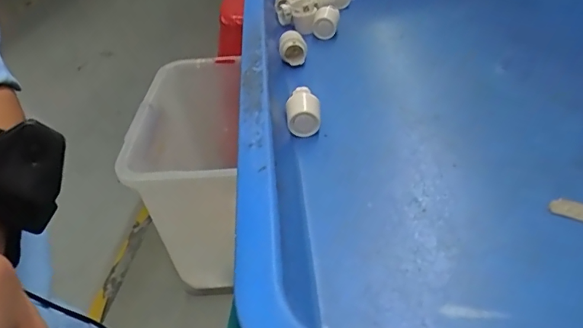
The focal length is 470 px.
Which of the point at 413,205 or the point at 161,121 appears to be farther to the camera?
the point at 161,121

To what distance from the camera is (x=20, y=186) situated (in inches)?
7.21

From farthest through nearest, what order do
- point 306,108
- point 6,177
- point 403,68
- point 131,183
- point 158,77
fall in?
point 158,77 > point 131,183 > point 403,68 > point 306,108 > point 6,177

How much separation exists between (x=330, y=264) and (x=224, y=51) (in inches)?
45.06

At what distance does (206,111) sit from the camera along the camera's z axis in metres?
1.27

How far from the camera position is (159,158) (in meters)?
1.26

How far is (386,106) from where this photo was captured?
2.554ft

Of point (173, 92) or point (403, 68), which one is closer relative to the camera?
point (403, 68)

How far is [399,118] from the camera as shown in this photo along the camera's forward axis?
78.9 centimetres

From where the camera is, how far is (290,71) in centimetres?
36.5

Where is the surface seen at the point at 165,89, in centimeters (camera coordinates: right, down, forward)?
(-33.8, -20.1, 126.2)

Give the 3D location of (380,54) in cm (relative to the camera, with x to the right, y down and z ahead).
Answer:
(12.8, -15.8, 67.9)

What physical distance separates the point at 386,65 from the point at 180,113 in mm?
729

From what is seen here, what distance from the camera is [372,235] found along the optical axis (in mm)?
217

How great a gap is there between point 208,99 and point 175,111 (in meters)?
0.09

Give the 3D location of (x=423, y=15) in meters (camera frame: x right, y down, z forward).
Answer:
(0.137, -0.154, 0.487)

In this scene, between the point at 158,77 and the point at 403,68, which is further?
the point at 158,77

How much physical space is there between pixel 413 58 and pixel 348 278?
0.48 meters

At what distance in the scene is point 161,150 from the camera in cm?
126.6

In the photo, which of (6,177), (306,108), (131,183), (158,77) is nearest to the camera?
(6,177)

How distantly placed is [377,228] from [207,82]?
1.11 meters

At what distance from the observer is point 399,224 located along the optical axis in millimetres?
221

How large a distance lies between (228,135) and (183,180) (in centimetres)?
39.8
